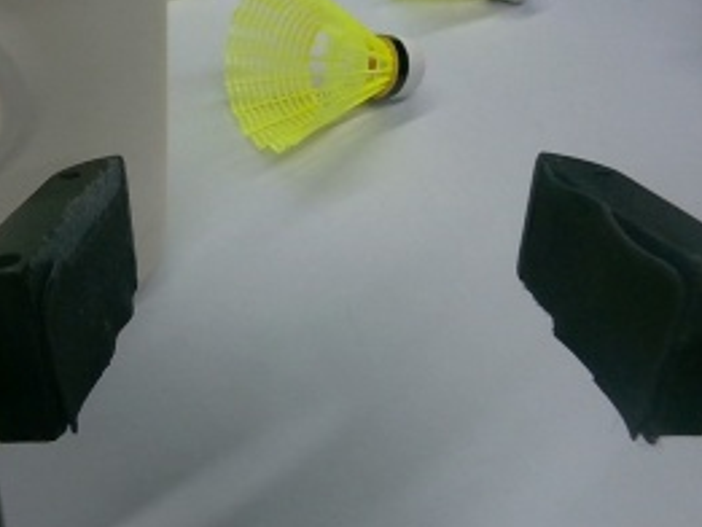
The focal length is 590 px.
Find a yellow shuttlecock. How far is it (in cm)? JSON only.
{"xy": [313, 65], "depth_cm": 23.9}
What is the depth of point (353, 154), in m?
0.24
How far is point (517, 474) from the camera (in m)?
0.16
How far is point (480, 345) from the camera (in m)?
0.19
